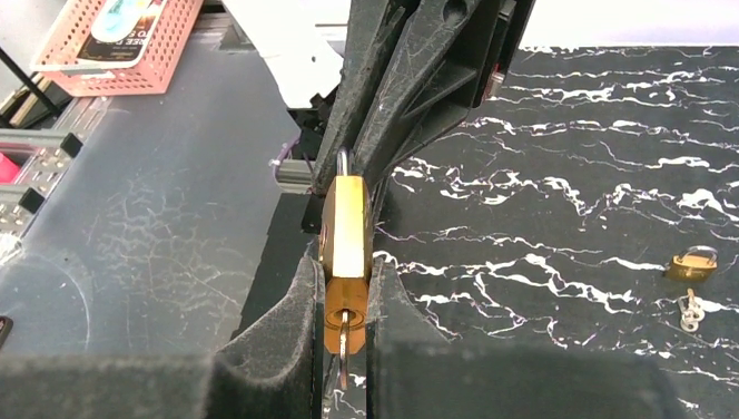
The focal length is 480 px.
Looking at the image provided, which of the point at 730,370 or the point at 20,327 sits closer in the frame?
the point at 730,370

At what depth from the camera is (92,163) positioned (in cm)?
75.1

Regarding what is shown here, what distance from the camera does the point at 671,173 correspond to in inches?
21.30

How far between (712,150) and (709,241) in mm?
124

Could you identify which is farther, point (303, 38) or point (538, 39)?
point (538, 39)

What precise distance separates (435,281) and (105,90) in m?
0.660

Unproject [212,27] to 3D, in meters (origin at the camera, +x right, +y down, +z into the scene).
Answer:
(-0.290, -0.335, 0.895)

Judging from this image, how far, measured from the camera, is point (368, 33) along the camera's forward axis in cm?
17.5

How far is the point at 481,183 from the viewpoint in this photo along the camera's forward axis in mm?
585

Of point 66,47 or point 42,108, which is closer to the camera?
point 66,47

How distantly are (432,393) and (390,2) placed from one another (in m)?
0.162

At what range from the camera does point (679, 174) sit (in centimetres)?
53.8

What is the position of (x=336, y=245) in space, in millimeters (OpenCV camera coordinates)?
(-9, 10, 137)

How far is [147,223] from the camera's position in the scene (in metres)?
0.656

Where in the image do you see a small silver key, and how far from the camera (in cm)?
(343, 341), 13.8 cm

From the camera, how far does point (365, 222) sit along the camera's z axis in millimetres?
143

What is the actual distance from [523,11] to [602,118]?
1.555ft

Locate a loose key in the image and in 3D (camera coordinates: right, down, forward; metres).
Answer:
[689, 311], at (0.307, 0.098, 0.451)

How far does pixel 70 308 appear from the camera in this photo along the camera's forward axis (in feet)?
1.981
